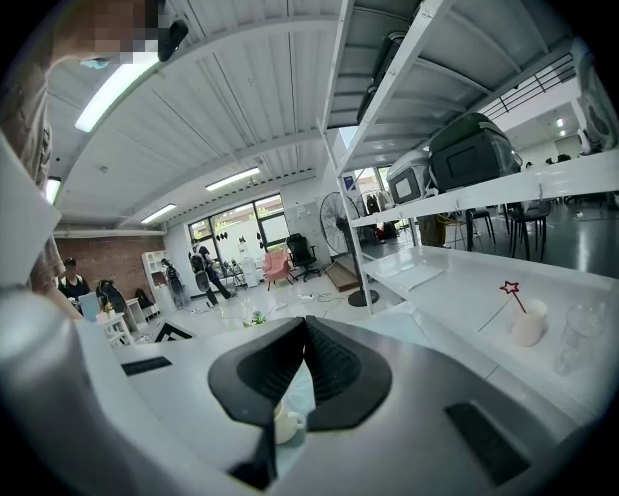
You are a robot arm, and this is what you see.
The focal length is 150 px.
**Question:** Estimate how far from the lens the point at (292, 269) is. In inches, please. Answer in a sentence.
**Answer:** Relative to the camera, the point at (292, 269) sits at a depth of 155.0 inches.

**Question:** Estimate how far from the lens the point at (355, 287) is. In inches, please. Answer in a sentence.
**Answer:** Relative to the camera, the point at (355, 287) sits at a depth of 93.1 inches.

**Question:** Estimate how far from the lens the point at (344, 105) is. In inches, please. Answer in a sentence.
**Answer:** Relative to the camera, the point at (344, 105) sits at a depth of 32.7 inches.

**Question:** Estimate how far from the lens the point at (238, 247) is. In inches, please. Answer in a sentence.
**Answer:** Relative to the camera, the point at (238, 247) sits at a depth of 163.9 inches.

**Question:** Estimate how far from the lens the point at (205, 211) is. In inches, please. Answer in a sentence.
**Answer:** Relative to the camera, the point at (205, 211) sits at a depth of 158.5 inches.

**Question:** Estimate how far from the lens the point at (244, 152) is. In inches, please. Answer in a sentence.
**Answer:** Relative to the camera, the point at (244, 152) sits at a depth of 92.8 inches.

